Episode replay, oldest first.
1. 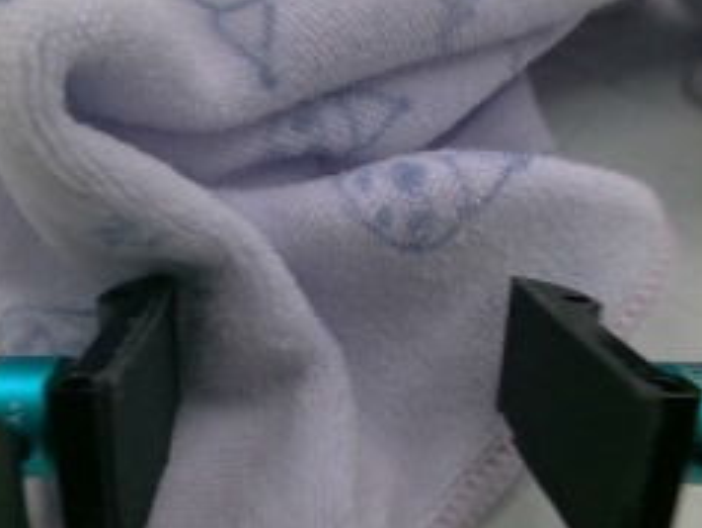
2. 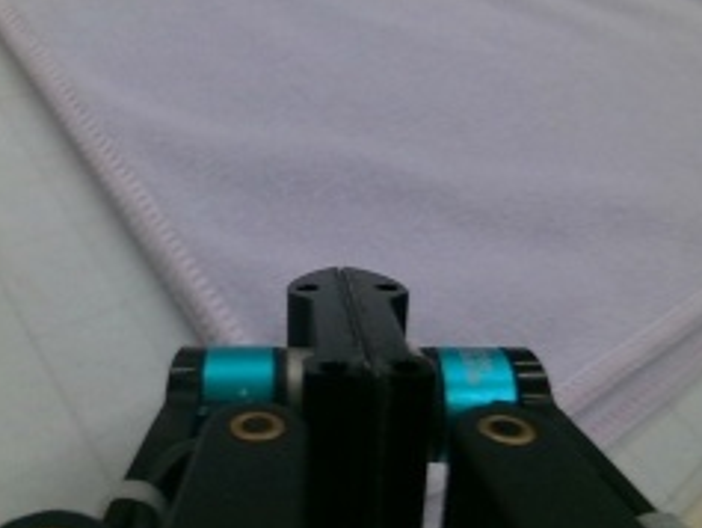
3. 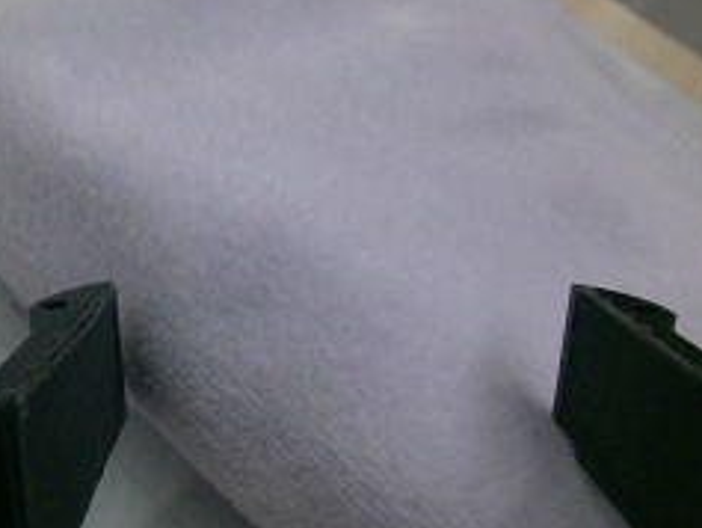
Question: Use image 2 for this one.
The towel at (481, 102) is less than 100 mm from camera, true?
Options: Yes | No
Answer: No

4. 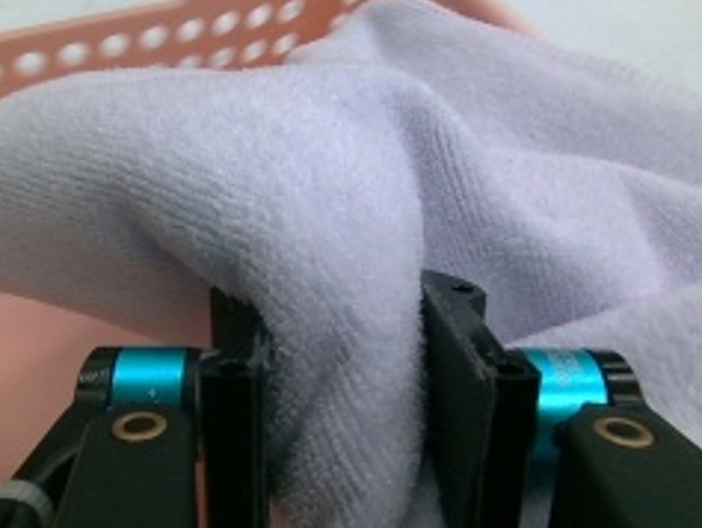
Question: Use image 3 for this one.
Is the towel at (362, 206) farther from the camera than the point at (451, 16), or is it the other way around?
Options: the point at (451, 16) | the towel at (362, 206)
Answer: the point at (451, 16)

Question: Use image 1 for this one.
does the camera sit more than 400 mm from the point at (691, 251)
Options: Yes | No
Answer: No

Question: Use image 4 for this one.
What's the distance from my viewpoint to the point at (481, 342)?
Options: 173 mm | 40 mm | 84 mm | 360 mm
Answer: 84 mm

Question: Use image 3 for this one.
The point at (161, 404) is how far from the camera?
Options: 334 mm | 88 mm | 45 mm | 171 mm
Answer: 88 mm

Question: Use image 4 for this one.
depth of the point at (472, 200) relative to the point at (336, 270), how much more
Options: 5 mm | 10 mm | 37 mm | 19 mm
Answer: 37 mm

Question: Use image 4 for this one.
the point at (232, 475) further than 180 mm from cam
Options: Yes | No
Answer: No

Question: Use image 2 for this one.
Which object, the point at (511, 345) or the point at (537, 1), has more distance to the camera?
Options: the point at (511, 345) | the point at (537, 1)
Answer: the point at (537, 1)

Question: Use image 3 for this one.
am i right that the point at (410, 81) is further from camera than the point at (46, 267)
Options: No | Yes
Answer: Yes

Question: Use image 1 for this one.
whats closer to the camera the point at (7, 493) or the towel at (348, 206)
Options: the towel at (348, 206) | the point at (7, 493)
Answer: the point at (7, 493)

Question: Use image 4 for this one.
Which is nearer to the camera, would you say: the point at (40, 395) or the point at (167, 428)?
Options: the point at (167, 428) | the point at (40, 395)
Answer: the point at (167, 428)

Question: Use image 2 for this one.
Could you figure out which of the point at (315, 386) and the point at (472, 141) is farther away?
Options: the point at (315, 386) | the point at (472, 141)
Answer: the point at (472, 141)

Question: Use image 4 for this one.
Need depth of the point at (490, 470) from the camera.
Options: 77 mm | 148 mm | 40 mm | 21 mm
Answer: 77 mm

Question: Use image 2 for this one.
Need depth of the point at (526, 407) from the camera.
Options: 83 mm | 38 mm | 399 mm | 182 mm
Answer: 83 mm

